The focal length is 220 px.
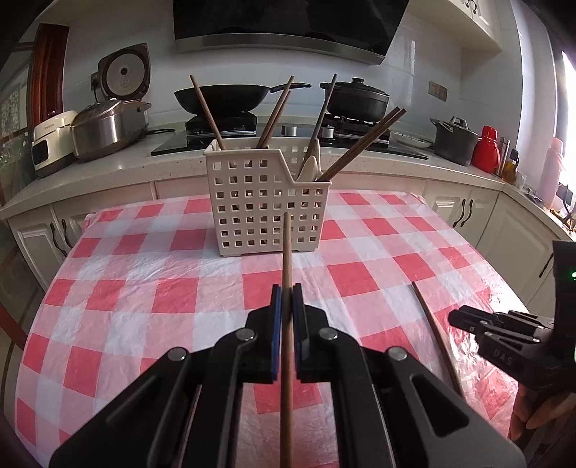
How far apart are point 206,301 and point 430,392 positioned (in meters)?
0.238

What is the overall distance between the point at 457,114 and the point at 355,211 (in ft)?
4.614

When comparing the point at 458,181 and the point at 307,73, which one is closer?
the point at 458,181

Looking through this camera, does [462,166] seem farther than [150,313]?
Yes

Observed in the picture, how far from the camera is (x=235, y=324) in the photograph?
0.215 meters

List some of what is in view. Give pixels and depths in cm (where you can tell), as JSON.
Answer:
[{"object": "brown chopstick", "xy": [287, 324]}, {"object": "bench", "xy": [144, 295], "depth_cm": 22.9}, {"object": "pale spoon", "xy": [311, 167]}, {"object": "white basket", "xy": [268, 205], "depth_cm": 26.5}]

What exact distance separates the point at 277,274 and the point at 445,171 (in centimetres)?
61.1

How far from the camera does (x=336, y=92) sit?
1.971ft

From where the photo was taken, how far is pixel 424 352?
184 mm

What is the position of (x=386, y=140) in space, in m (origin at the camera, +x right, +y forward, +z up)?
(0.351, 0.676, 0.338)

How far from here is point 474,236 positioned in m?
0.801

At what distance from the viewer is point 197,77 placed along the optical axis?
0.722 m

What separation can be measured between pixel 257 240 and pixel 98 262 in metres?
0.274

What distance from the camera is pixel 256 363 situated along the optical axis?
0.202 feet

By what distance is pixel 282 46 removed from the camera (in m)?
0.676

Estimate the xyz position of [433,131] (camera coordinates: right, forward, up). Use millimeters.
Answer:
(931, 1071, 669)

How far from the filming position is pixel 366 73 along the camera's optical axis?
32.79 inches

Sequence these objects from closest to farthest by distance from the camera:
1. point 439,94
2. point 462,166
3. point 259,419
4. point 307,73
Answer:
point 259,419 < point 462,166 < point 307,73 < point 439,94
